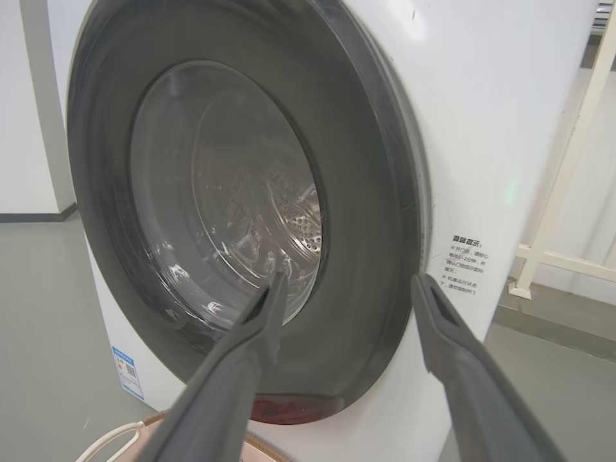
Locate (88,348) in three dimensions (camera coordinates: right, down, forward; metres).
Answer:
(-0.515, 0.276, 0.778)

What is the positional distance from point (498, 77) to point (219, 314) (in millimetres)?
404

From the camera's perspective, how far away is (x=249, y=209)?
1.235 feet

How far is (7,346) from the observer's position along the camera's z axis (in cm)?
76.9

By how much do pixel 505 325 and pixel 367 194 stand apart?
0.95 m

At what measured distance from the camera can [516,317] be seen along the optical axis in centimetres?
89.0

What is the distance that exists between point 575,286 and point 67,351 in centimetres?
147.4

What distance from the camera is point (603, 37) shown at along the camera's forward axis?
67.1 cm

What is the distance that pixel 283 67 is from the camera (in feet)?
0.76

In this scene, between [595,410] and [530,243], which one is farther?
[530,243]

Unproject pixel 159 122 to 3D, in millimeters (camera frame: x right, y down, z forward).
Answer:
(-172, -126, 380)

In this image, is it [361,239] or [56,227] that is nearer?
[361,239]

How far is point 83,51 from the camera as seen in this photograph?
0.34 metres

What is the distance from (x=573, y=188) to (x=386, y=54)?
97.7cm

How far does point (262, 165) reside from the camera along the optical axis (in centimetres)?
33.8

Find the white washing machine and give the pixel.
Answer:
[493, 129]

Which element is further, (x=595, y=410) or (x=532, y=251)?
(x=532, y=251)

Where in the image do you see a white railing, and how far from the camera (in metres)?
(564, 176), 0.792 metres

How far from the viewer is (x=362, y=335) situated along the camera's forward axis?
25.3cm
